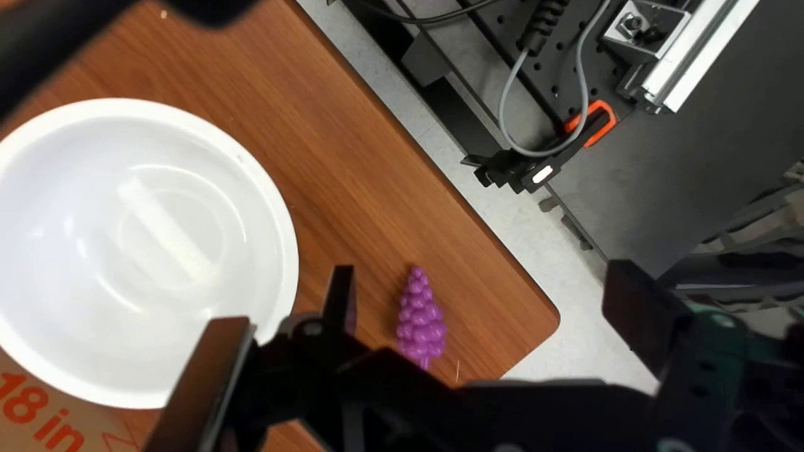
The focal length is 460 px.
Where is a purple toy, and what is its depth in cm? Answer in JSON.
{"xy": [423, 328], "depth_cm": 36.5}
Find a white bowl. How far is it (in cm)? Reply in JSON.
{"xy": [149, 237], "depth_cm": 35.8}
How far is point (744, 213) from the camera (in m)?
0.81
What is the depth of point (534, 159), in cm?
40.8
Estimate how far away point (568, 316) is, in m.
1.29
